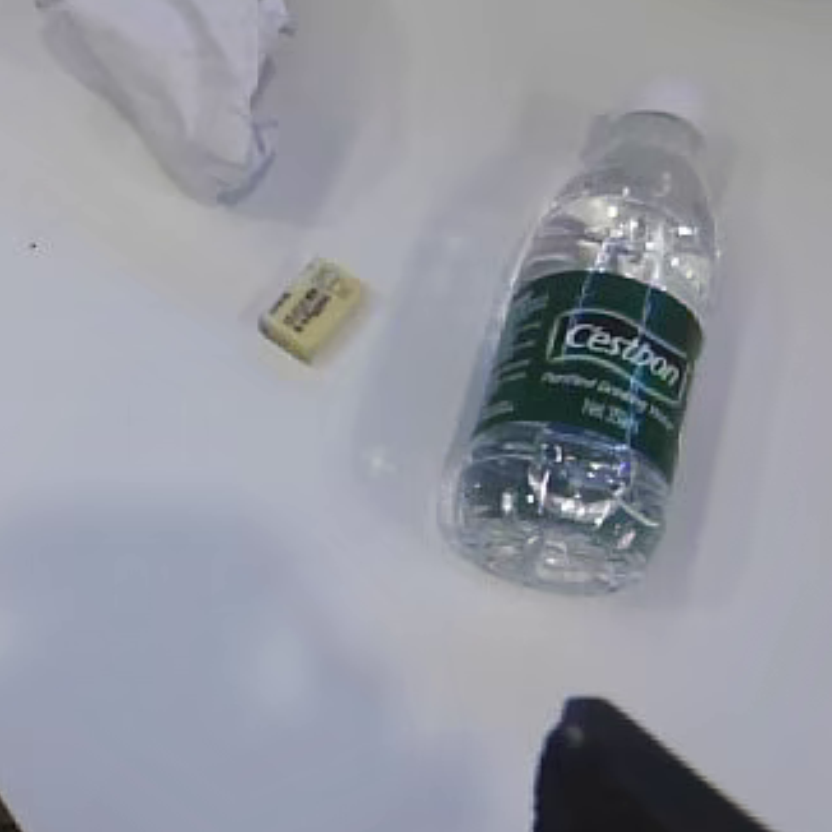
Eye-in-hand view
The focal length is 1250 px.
1. How far must the arm move sideways so the gripper is aligned with the eraser? No need to be exact.
right: 32 millimetres
2. how far ahead along the gripper direction is the eraser
No need to be exact.
roughly 303 millimetres
